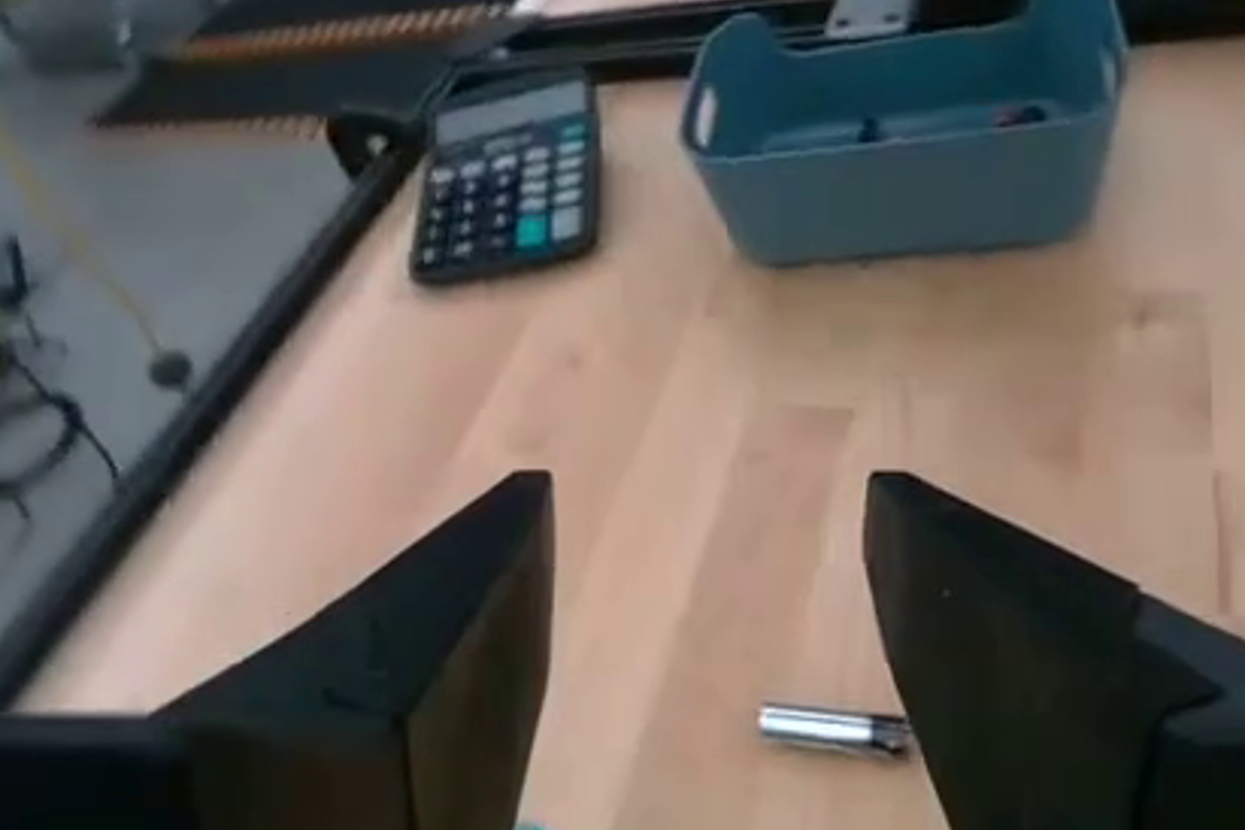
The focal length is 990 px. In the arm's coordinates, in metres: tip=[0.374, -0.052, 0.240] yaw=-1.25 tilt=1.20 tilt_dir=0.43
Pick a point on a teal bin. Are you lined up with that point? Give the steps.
Teal bin: pixel (904, 143)
Spot straight below the gripper: below the picture
Offset right in the picture ≈ 0.064 m
Offset up in the picture ≈ 0.310 m
Picture right, in the arm's axes = (cos(yaw), sin(yaw)) = (cos(-1.25), sin(-1.25)) = (0.315, -0.949)
Picture up, in the arm's axes = (-sin(yaw), cos(yaw)) = (0.949, 0.315)
Move = offset right × picture right + offset up × picture up = 0.064 × (0.315, -0.949) + 0.310 × (0.949, 0.315) = (0.314, 0.037) m
Target = tip + move = (0.374, -0.052) + (0.314, 0.037) = (0.688, -0.015) m
Distance to move = √(0.314² + 0.037²) = 0.316 m
Lined up (within 0.02 m)? 0.316 ≥ 0.02, so no
